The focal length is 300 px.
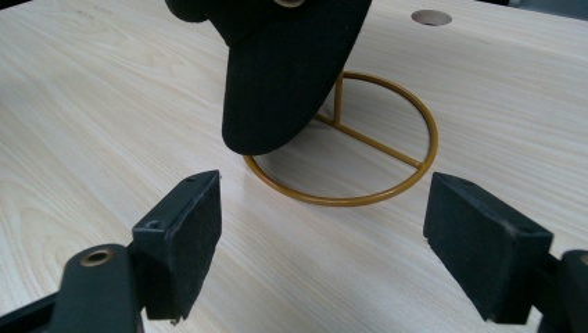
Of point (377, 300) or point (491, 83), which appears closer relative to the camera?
point (377, 300)

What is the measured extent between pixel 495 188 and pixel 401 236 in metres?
0.082

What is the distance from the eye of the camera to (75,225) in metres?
0.200

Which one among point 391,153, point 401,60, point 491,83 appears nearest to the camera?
point 391,153

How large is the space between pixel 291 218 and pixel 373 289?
6.5 cm

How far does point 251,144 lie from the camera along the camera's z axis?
15.9 cm

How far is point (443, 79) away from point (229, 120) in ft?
0.758

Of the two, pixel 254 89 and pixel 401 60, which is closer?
pixel 254 89

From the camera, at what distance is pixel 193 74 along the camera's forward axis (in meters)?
0.321

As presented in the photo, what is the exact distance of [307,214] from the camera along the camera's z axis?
0.199 meters

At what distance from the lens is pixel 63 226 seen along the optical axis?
0.200 metres

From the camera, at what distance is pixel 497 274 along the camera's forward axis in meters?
0.070

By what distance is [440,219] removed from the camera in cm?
9.3

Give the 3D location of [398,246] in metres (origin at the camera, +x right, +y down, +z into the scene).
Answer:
(0.063, 0.048, 0.181)

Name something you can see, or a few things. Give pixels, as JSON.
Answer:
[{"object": "gold wire stand", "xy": [387, 149]}]

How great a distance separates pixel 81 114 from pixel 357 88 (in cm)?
26.3

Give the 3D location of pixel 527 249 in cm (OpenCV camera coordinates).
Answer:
(5.1, 1.8, 6.5)

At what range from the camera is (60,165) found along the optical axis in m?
0.238
